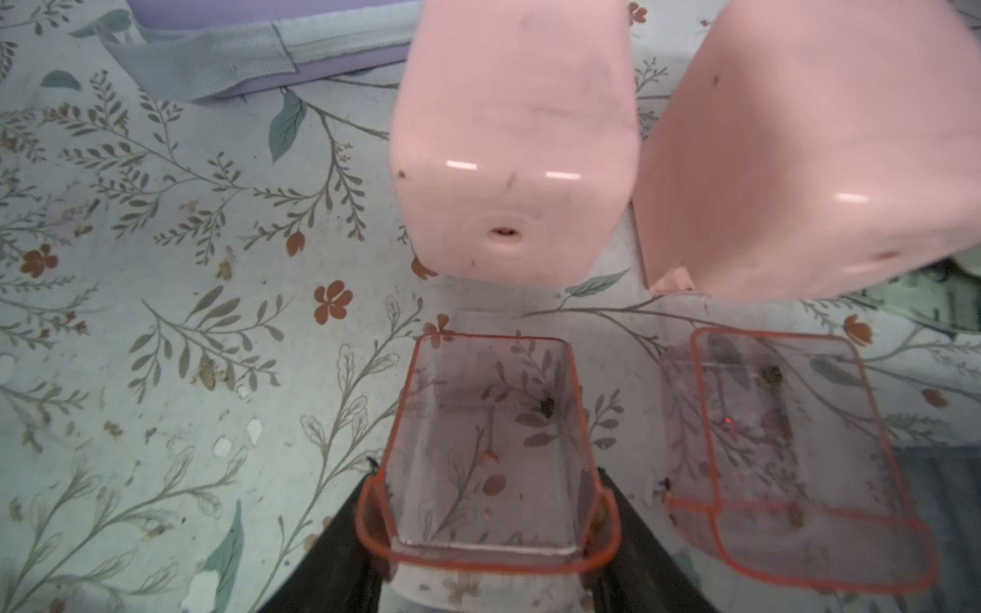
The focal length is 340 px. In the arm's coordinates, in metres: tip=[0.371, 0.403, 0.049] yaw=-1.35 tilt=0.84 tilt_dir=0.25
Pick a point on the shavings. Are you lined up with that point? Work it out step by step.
Shavings: at (546, 406)
Spot straight below the gripper: (491, 486)
Error right in the image ≈ 0.022 m
Error up in the image ≈ 0.026 m
Image right, in the arm's axes = (cos(yaw), sin(yaw)) = (cos(-1.35), sin(-1.35)) = (0.219, -0.976)
Image up, in the arm's axes = (-sin(yaw), cos(yaw)) = (0.976, 0.219)
Move = error right · image right + error up · image up = 0.022 · (0.219, -0.976) + 0.026 · (0.976, 0.219) = (0.030, -0.016) m
Target = tip + move = (0.371, 0.403) + (0.030, -0.016) = (0.401, 0.387) m
Length of the move = √(0.030² + (-0.016)²) = 0.034 m
Lined up (within 0.02 m)? 0.034 ≥ 0.02, so no
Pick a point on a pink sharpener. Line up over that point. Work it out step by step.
Pink sharpener: at (509, 134)
Spot straight below the gripper: (491, 486)
Error right in the image ≈ 0.007 m
Error up in the image ≈ 0.066 m
Image right, in the arm's axes = (cos(yaw), sin(yaw)) = (cos(-1.35), sin(-1.35)) = (0.219, -0.976)
Image up, in the arm's axes = (-sin(yaw), cos(yaw)) = (0.976, 0.219)
Move = error right · image right + error up · image up = 0.007 · (0.219, -0.976) + 0.066 · (0.976, 0.219) = (0.066, 0.008) m
Target = tip + move = (0.371, 0.403) + (0.066, 0.008) = (0.437, 0.411) m
Length of the move = √(0.066² + 0.008²) = 0.066 m
Already lined up (within 0.02 m)? 0.066 ≥ 0.02, so no
